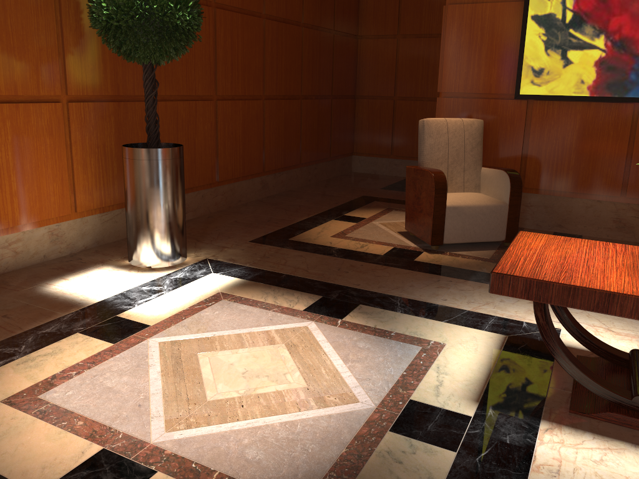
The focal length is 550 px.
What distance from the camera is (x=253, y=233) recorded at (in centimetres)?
455

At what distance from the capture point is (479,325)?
2.87 m

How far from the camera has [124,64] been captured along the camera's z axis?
406cm

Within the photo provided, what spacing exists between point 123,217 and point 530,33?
11.8ft

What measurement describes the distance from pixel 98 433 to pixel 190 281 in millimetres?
1536

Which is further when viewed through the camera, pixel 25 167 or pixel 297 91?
pixel 297 91

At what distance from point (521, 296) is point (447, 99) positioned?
11.0 feet

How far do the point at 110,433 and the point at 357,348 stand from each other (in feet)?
3.72

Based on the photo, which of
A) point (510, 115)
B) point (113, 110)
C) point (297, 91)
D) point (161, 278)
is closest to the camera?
point (161, 278)

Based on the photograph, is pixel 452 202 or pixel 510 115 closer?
pixel 452 202

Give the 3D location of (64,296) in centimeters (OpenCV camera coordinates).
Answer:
(-144, 45, 312)

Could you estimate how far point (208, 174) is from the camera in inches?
200

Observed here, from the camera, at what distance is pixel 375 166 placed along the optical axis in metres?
7.88

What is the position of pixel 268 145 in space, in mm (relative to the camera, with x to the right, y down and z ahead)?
(-551, -768, 5917)

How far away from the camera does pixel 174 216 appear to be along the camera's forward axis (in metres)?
3.64

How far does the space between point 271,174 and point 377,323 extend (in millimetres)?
3506

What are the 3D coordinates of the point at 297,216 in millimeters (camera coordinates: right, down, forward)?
(-202, -6, 5184)

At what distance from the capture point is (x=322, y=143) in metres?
7.05

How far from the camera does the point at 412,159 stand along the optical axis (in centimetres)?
759

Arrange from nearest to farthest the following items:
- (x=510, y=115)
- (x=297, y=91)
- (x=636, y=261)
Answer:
1. (x=636, y=261)
2. (x=510, y=115)
3. (x=297, y=91)

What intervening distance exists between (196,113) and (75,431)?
3353 mm

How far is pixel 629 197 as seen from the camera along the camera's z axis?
4.51m

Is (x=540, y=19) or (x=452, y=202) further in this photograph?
(x=540, y=19)
